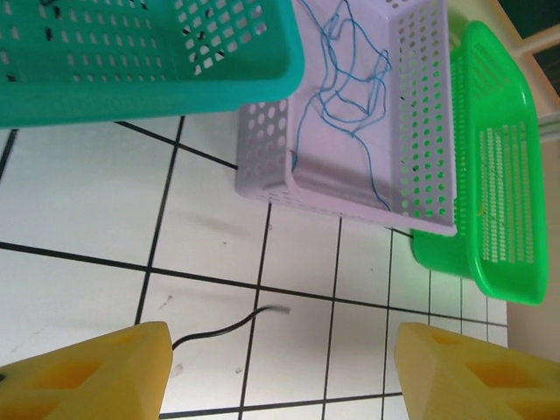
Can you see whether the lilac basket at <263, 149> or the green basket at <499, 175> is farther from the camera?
Probably the green basket.

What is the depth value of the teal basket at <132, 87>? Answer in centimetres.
Estimated at 15.3 centimetres.

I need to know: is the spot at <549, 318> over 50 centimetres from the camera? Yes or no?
Yes

